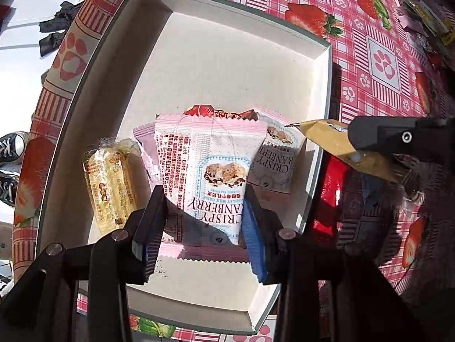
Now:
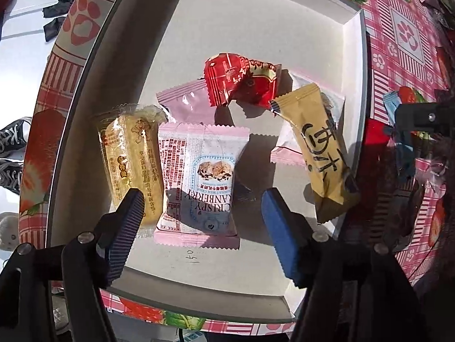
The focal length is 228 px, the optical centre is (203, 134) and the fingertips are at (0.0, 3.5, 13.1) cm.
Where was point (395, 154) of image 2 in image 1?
[361, 183]
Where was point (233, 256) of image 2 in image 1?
[199, 273]
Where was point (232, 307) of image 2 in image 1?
[200, 318]
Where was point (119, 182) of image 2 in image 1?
[101, 205]
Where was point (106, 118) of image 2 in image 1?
[89, 150]
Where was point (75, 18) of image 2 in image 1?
[64, 55]
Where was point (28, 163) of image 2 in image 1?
[22, 182]
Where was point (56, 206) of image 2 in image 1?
[45, 222]
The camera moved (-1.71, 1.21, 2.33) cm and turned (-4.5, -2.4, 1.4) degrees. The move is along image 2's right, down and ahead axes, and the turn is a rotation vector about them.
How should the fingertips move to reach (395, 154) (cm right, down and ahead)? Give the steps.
Same point in image 1: (361, 183)
Lens distortion: too large to triangulate
Depth by eye ≈ 17.3 cm
Right of the camera ≈ 20.0 cm
Down from the camera ≈ 2.1 cm
Offset = (right, down, depth) − fingertips = (20.0, 2.1, 17.3) − (0.0, 3.5, 13.1) = (20.0, -1.4, 4.2) cm
Between the fingers? no
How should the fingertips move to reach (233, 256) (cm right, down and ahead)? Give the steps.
Same point in image 1: (199, 273)
Lens distortion: too large to triangulate
Depth by eye ≈ 16.2 cm
Right of the camera ≈ 2.4 cm
Down from the camera ≈ 9.7 cm
Offset = (right, down, depth) − fingertips = (2.4, 9.7, 16.2) − (0.0, 3.5, 13.1) = (2.4, 6.2, 3.1) cm
Between the fingers? no
